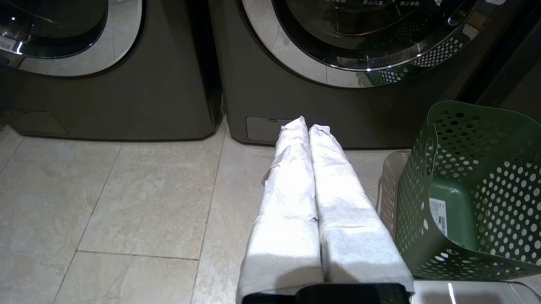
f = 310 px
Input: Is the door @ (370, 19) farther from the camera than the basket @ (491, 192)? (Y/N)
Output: N.
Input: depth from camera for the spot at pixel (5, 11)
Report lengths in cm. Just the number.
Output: 71.5
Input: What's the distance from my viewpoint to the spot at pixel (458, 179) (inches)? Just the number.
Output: 37.5
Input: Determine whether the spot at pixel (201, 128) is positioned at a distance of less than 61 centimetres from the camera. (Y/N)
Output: N.
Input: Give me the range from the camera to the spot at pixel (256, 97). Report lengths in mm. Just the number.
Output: 876
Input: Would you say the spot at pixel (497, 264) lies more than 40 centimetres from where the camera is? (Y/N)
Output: Y.
